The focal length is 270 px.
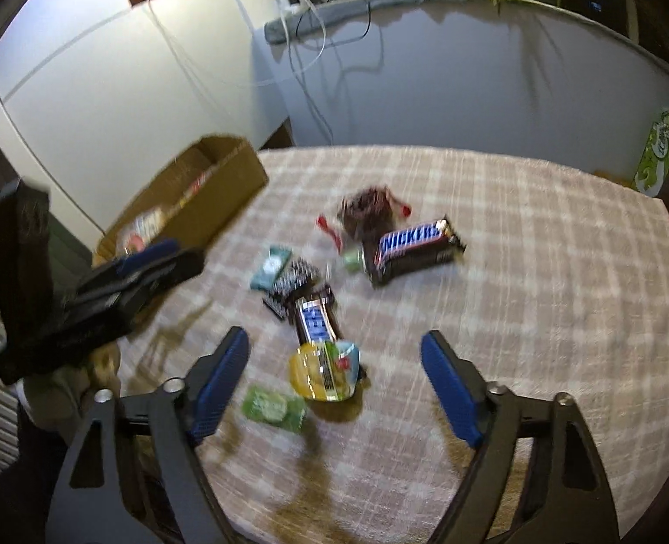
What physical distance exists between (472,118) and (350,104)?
0.34 meters

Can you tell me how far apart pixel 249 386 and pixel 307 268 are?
108 millimetres

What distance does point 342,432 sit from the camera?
152 millimetres

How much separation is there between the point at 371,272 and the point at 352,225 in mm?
44

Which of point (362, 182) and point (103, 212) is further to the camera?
point (103, 212)

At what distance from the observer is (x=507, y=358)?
0.15m

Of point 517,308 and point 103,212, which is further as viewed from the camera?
point 103,212

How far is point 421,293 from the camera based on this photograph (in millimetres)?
192

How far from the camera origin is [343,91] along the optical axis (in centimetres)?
61.8

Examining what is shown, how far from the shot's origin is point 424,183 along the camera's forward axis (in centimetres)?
24.9

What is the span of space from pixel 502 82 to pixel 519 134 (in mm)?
155

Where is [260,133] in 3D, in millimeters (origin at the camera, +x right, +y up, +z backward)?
(-206, 387, -657)

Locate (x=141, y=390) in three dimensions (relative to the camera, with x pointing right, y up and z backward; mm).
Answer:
(-199, -126, -204)

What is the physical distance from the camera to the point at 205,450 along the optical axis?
161 mm

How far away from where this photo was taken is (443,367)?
90 millimetres

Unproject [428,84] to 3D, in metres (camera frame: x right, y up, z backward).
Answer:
(0.236, 0.462, -0.512)

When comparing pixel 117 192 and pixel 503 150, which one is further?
pixel 503 150

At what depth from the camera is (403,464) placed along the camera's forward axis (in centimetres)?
13.0

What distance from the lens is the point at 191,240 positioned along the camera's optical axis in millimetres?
270

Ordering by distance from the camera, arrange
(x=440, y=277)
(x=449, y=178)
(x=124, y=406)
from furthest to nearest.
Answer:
(x=449, y=178)
(x=440, y=277)
(x=124, y=406)

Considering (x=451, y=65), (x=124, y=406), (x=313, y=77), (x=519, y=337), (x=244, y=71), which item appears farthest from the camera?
(x=313, y=77)

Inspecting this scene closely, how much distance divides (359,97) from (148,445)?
820 millimetres

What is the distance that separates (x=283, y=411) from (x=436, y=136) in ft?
2.42
